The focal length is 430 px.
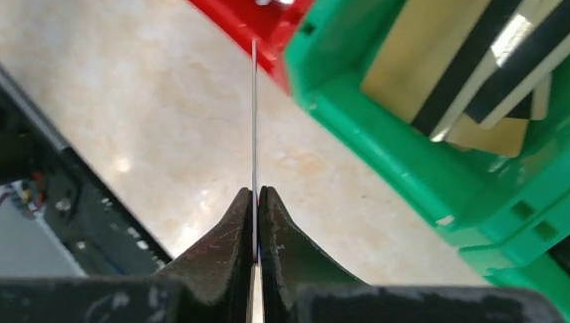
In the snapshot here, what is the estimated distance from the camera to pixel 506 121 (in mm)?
214

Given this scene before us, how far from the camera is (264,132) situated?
31.5cm

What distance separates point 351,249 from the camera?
303mm

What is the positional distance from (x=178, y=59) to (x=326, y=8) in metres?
0.19

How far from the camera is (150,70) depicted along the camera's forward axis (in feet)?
1.19

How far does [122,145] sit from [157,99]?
7.5 centimetres

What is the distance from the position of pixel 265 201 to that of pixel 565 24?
16.2cm

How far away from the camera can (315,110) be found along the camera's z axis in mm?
243

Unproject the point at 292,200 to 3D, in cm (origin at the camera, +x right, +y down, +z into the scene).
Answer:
(0.5, 2.8, 31.9)

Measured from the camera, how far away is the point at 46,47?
43.7 cm

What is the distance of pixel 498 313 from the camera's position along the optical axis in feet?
0.11

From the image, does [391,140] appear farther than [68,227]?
No

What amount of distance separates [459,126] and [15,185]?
546 mm

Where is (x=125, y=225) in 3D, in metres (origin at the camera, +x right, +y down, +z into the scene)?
(-0.164, 0.065, 0.438)

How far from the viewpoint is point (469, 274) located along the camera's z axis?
0.864 ft

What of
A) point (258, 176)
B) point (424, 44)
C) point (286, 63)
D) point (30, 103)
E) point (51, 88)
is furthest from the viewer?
point (30, 103)

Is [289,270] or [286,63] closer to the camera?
[289,270]

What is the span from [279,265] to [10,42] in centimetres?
52.5

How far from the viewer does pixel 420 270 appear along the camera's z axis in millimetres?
280

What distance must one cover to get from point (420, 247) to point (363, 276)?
4.9 centimetres

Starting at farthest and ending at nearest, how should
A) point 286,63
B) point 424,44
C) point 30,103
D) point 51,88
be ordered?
point 30,103 → point 51,88 → point 424,44 → point 286,63

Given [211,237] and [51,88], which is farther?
[51,88]

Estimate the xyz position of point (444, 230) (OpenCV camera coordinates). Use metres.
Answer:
(0.079, 0.034, 0.219)
